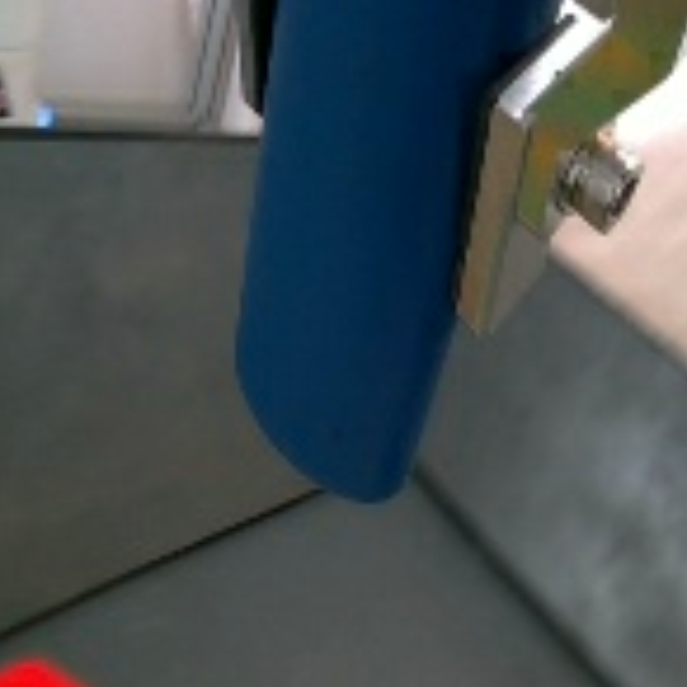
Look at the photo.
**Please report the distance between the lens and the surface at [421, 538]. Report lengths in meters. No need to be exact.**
~0.60 m

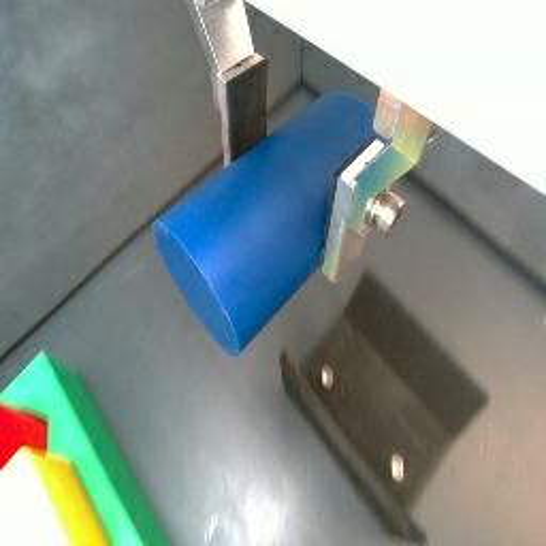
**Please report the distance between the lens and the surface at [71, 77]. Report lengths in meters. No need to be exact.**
~0.32 m

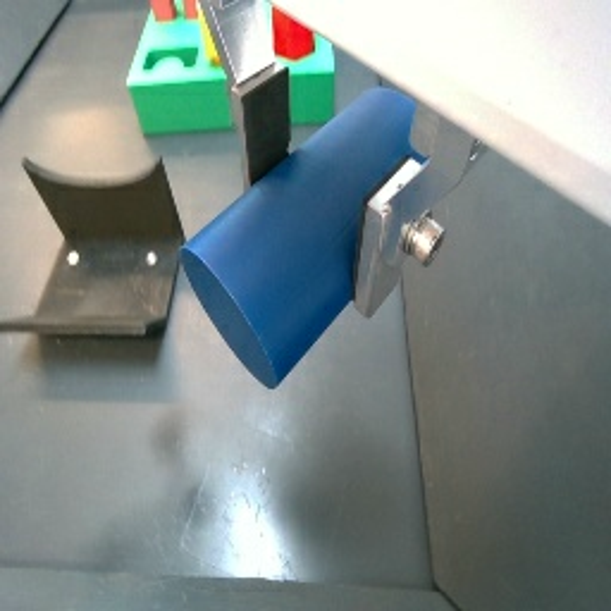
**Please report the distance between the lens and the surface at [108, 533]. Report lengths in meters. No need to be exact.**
~0.25 m

